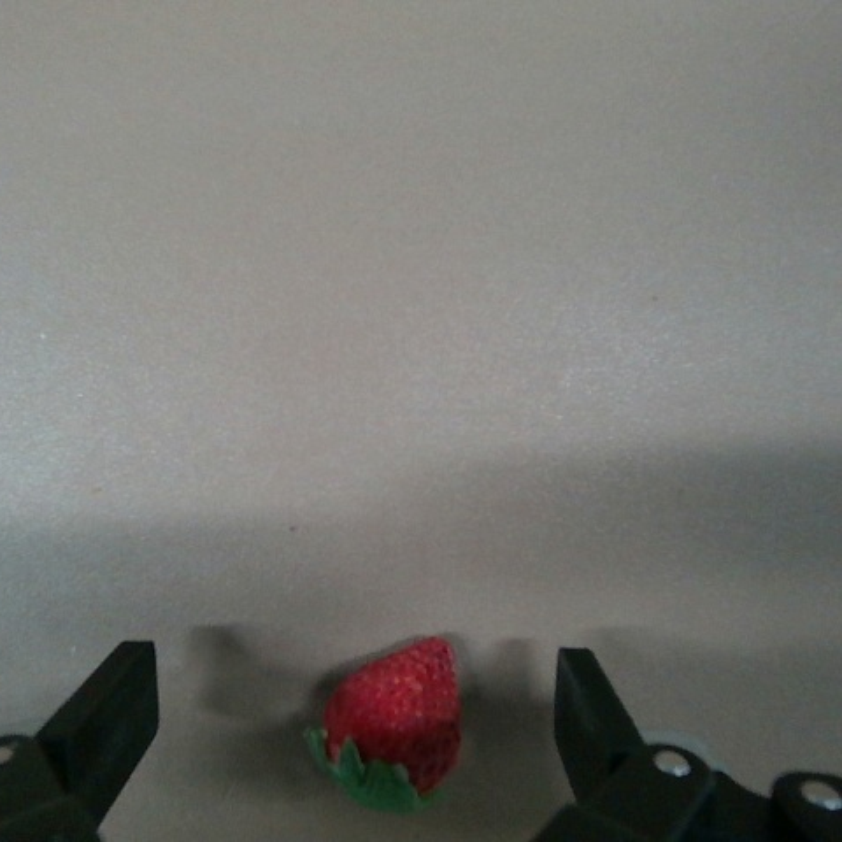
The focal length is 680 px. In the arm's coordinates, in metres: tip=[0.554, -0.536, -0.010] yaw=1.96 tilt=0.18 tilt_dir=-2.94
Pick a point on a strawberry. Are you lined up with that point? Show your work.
Strawberry: at (388, 741)
Where the gripper would land: (357, 685)
Gap right in the picture ≈ 0.007 m
Gap up in the picture ≈ -0.007 m
Picture right, in the arm's axes = (cos(yaw), sin(yaw)) = (cos(1.96), sin(1.96)) = (-0.379, 0.925)
Picture up, in the arm's axes = (-sin(yaw), cos(yaw)) = (-0.925, -0.379)
Move = gap right × picture right + gap up × picture up = 0.007 × (-0.379, 0.925) + (-0.007) × (-0.925, -0.379) = (0.004, 0.009) m
Target = tip + move = (0.554, -0.536) + (0.004, 0.009) = (0.558, -0.527) m
Distance to move = √(0.004² + 0.009²) = 0.010 m
Lined up (within 0.02 m)? 0.010 < 0.02, so yes
